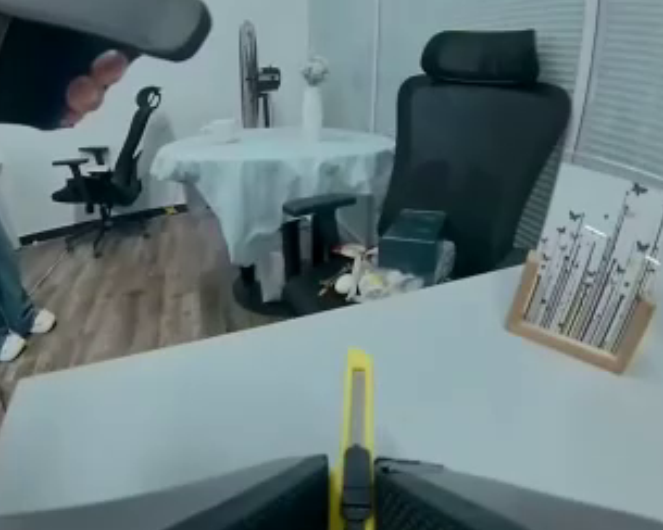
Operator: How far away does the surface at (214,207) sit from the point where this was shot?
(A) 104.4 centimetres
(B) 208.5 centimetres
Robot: (A) 104.4 centimetres
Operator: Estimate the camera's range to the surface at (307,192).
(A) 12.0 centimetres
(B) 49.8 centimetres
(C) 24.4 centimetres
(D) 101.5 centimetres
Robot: (D) 101.5 centimetres
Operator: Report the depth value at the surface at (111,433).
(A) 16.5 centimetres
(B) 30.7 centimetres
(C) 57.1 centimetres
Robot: (A) 16.5 centimetres
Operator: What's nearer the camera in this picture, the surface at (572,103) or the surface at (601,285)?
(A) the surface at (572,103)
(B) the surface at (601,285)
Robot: (B) the surface at (601,285)
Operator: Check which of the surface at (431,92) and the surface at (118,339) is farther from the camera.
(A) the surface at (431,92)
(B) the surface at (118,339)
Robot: (B) the surface at (118,339)
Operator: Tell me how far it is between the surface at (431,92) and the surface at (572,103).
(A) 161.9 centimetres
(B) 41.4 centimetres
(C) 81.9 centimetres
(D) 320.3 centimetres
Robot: (B) 41.4 centimetres
